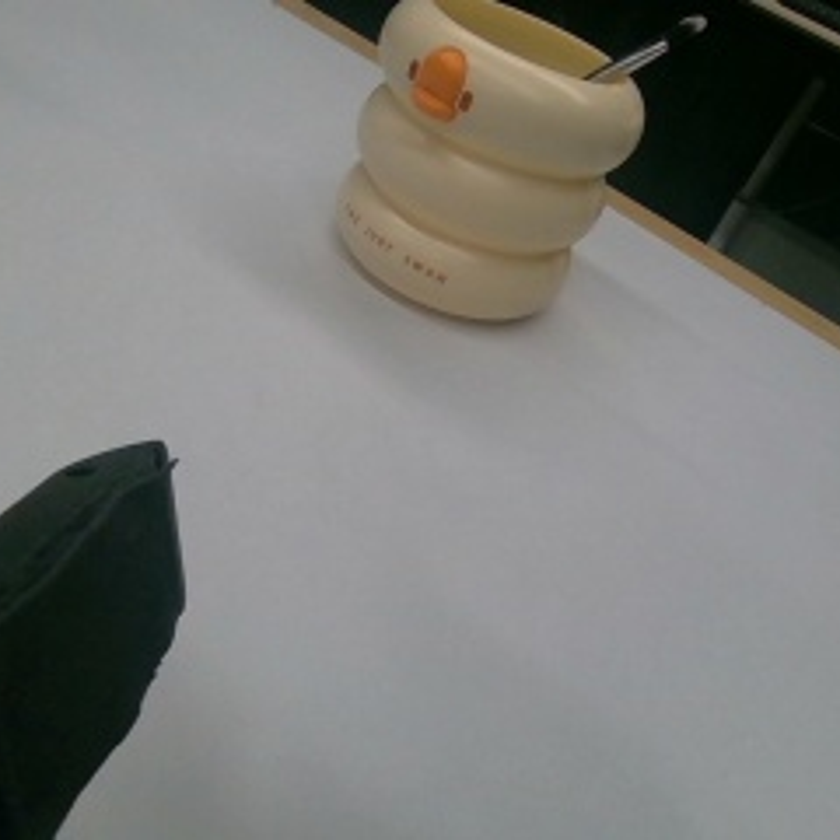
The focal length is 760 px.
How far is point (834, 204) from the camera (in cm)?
162.3
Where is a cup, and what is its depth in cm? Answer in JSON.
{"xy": [495, 138], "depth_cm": 25.3}
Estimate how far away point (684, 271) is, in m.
0.439
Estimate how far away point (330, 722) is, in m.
0.163
